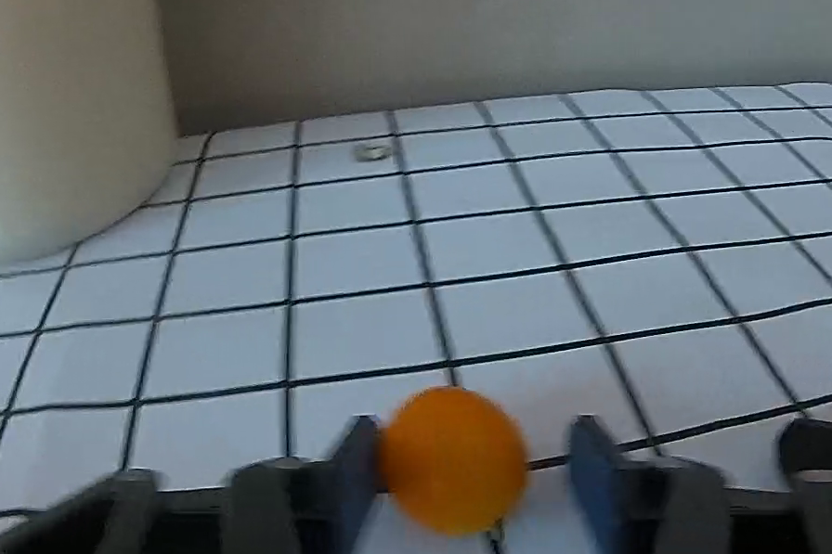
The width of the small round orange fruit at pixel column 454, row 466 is 3.0 cm.
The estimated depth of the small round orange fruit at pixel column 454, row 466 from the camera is 13.2 cm.
